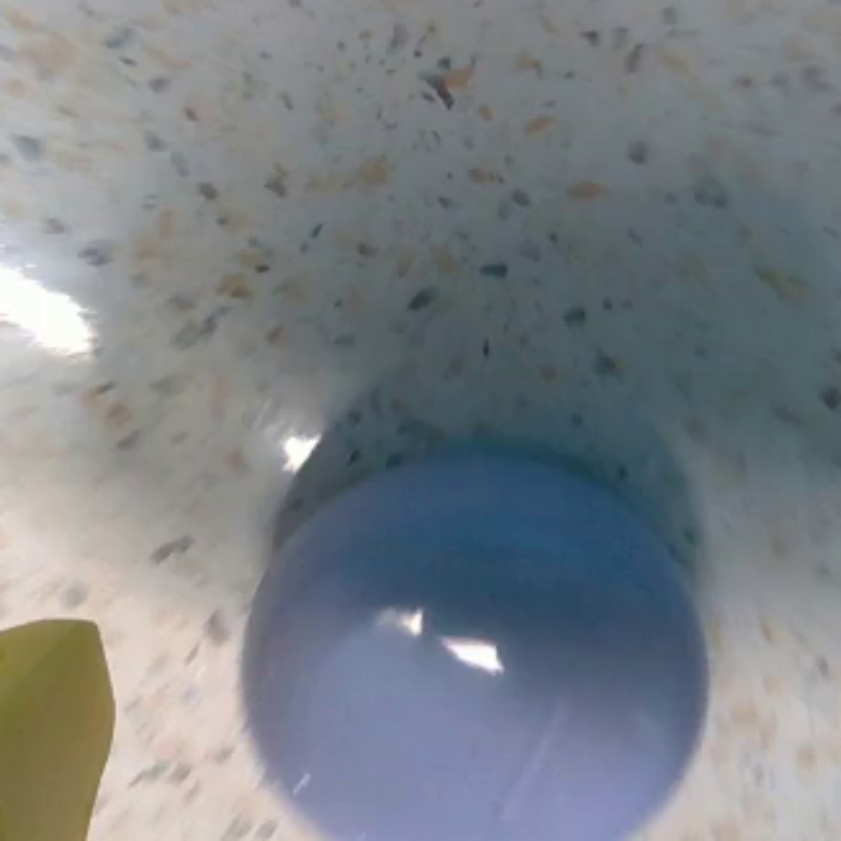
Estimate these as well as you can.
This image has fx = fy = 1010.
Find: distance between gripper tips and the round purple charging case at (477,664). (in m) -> 0.002
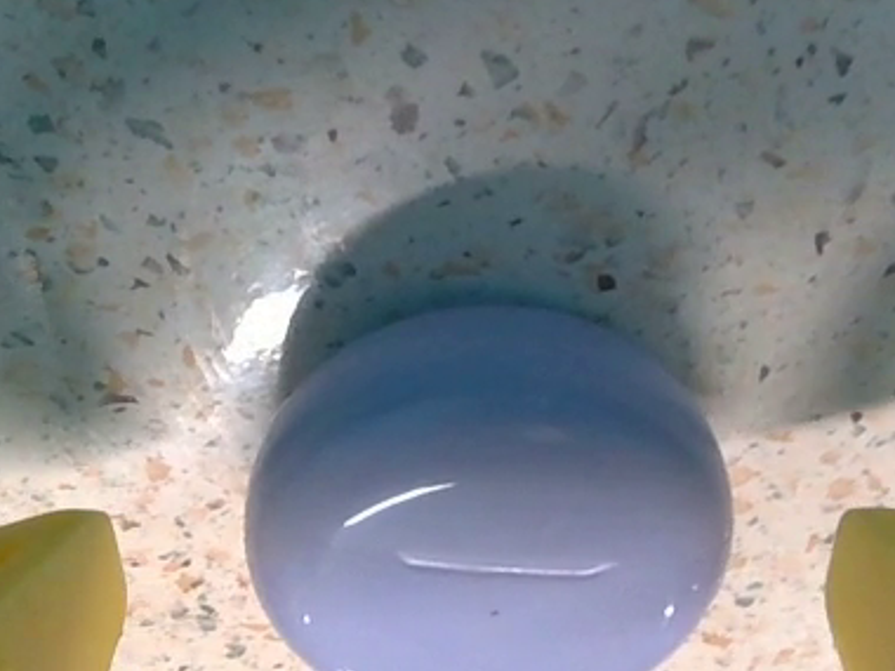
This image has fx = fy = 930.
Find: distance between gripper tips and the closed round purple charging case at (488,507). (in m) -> 0.013
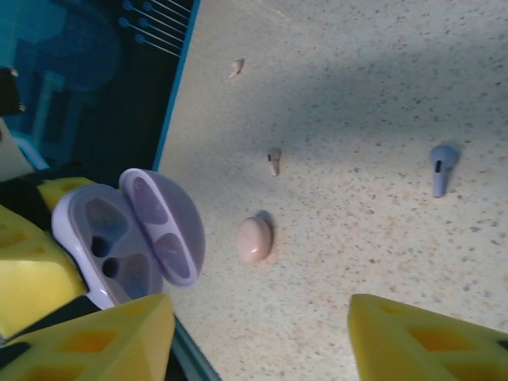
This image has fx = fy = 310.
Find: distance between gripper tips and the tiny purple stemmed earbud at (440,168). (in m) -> 0.156
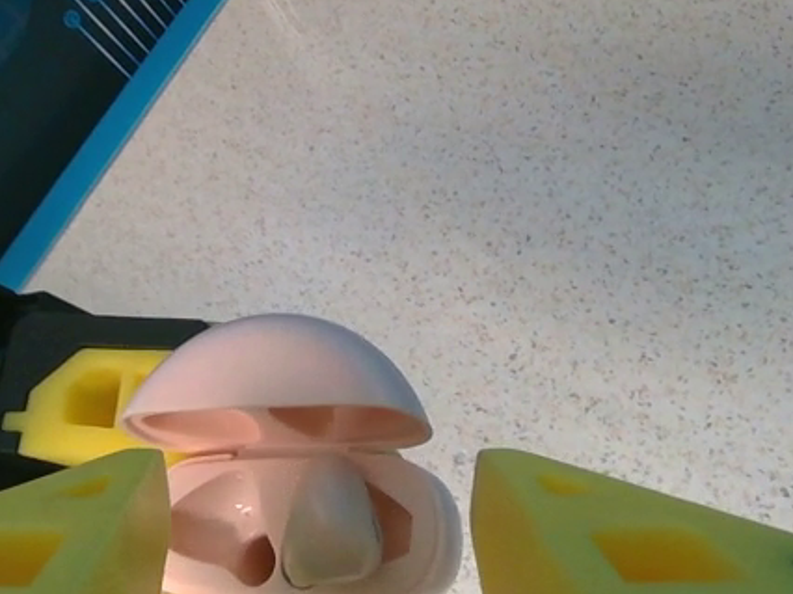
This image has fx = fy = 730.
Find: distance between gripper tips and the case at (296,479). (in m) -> 0.016
